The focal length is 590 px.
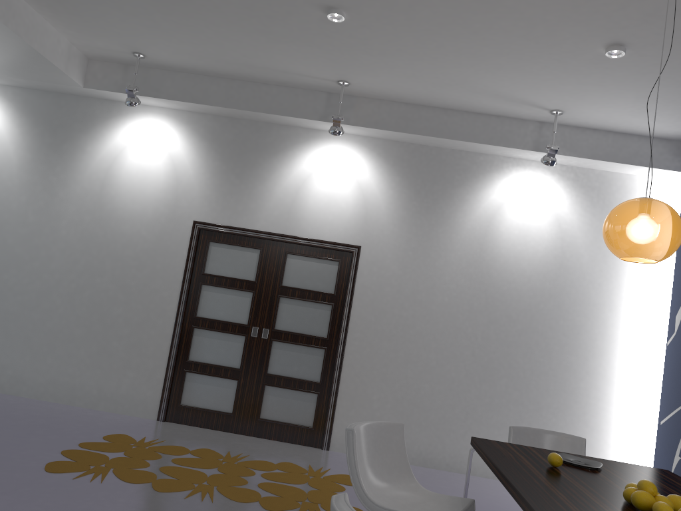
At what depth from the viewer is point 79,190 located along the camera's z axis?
6.22 metres

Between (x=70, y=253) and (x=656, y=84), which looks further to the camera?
(x=70, y=253)

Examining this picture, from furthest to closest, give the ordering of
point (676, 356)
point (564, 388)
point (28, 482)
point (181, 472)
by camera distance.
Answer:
point (564, 388) → point (676, 356) → point (181, 472) → point (28, 482)

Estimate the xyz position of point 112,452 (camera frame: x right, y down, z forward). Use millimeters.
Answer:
(-1794, 1553, 4644)

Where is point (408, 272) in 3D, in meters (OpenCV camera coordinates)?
(0.69, 0.17, 5.97)

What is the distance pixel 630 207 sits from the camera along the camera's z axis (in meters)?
2.81

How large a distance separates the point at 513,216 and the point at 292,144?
7.85 ft

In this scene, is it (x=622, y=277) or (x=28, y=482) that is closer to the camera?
(x=28, y=482)

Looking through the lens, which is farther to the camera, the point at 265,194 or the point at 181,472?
the point at 265,194

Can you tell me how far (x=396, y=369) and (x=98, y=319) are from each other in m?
3.09

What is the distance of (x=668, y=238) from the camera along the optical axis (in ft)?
8.97

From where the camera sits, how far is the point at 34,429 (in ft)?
16.2

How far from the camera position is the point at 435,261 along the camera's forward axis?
5974mm

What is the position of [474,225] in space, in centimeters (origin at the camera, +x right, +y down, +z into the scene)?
(136, -30, 599)

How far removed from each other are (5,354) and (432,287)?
4.44 meters

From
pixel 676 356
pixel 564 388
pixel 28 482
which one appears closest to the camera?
pixel 28 482

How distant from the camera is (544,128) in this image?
5751mm

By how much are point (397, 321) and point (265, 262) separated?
148 centimetres

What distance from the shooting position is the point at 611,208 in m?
5.94

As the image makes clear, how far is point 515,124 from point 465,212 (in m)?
0.98

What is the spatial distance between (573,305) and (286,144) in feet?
10.9

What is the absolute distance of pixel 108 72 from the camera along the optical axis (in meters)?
6.01

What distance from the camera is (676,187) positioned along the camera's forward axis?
5.94m
